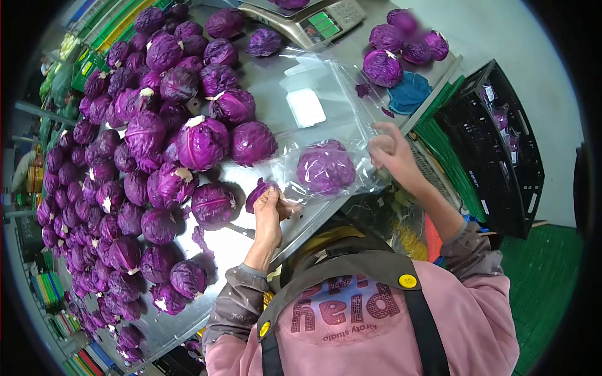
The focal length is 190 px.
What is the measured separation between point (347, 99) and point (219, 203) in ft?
1.36

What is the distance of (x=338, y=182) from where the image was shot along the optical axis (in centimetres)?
36.1

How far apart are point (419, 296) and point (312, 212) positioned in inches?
12.93

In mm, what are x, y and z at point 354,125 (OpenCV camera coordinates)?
(155, -174, 463)

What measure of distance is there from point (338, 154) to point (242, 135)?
7.61 inches

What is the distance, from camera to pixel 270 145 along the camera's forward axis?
39.2cm

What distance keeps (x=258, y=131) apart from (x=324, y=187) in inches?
6.76

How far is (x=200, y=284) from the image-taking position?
1.360ft

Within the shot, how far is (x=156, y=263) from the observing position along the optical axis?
0.38 m

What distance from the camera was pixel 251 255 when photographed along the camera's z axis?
0.33 meters

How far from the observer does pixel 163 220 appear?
0.41m

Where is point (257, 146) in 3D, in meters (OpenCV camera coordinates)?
(-0.075, -0.091, 0.374)

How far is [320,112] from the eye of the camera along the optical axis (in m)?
0.45

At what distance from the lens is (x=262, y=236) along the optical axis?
1.085 ft

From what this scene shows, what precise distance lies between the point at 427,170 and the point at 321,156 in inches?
28.99

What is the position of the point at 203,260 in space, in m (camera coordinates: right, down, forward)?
(-0.250, 0.184, 0.457)

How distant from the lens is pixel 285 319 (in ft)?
0.68

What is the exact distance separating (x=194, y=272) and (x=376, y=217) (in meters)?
1.16
